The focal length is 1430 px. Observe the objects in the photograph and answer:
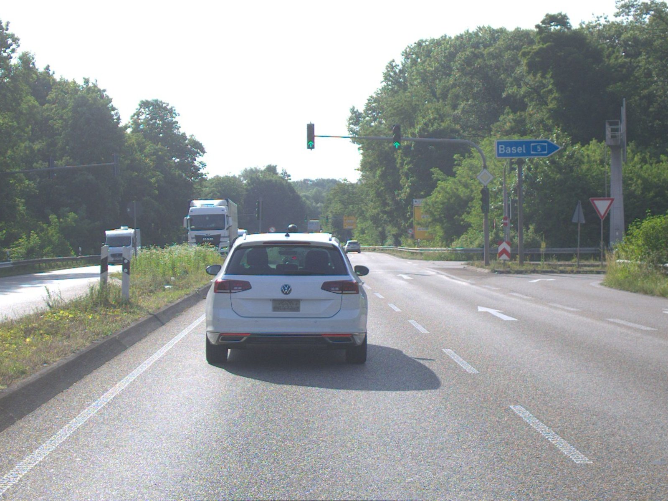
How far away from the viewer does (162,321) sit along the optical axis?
72.0ft

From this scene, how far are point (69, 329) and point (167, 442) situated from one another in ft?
25.2

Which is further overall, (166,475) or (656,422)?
(656,422)

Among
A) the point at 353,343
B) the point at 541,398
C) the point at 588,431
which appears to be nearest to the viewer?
the point at 588,431

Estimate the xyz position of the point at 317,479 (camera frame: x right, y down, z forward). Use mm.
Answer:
(-105, 1403, 8822)

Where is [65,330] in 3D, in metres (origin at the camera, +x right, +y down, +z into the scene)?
(-3.38, 1.01, 17.92)

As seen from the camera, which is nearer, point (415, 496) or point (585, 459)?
point (415, 496)

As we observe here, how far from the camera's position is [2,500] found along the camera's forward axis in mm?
7937

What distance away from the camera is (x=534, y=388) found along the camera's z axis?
14001mm

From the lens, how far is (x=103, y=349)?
1638cm

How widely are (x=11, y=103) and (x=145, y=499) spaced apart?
2838 inches

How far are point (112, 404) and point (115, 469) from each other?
3307 millimetres

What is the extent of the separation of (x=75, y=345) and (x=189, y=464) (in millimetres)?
7410

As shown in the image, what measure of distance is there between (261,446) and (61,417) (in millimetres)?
2249

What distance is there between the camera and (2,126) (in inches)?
3012

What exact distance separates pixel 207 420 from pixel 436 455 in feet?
8.15

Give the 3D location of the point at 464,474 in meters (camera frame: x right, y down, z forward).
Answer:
(0.83, 1.41, 9.13)

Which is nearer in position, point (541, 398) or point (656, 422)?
point (656, 422)

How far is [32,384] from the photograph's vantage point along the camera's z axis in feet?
41.3

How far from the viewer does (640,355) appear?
18076mm

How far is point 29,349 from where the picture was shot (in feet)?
50.5

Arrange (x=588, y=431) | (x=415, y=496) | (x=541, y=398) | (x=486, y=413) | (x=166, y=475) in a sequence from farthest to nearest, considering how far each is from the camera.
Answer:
(x=541, y=398), (x=486, y=413), (x=588, y=431), (x=166, y=475), (x=415, y=496)

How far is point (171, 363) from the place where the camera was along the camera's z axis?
53.0 ft
